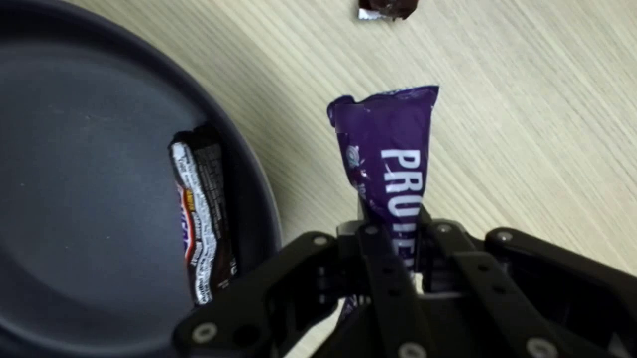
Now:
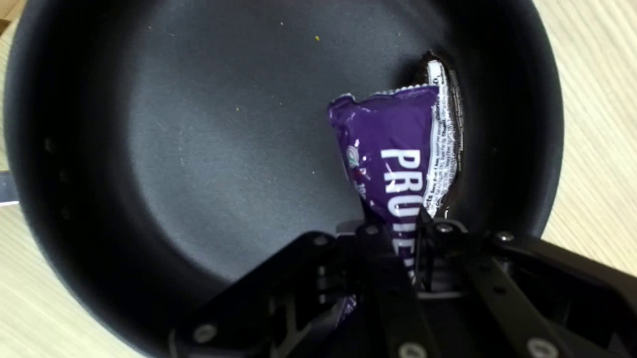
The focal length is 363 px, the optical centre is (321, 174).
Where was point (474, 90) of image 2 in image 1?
[237, 161]
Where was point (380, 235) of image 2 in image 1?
on the gripper
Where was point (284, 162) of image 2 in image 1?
[78, 229]
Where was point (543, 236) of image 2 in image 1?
hidden
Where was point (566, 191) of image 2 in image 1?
hidden
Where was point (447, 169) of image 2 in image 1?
[207, 237]
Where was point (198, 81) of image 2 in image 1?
out of view
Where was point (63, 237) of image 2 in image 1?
out of view
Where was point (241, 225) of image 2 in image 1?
[47, 288]
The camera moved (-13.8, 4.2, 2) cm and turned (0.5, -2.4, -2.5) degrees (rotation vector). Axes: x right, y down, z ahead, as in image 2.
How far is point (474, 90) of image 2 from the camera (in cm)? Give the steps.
Match in image 1: (237, 161)
Lens distortion: small
With the camera's turn undone = (237, 161) rotated by (-0.5, 2.4, 2.5) degrees = (253, 161)
Disparity in x = 253 - 474 = -221 px
Pixels from centre = 253 - 321 = -68 px
Depth = (focal length * move right - pixels from centre * move ahead) / disparity = (363 * (-13.8) - (-68) * 2) / (-221) = (-5009.4 - (-136)) / (-221) = -4873.4 / (-221) = 22.1 cm
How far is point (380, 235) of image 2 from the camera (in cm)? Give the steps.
Match in image 1: it moves with the camera, so can't triangulate
Depth ~ 11.9 cm
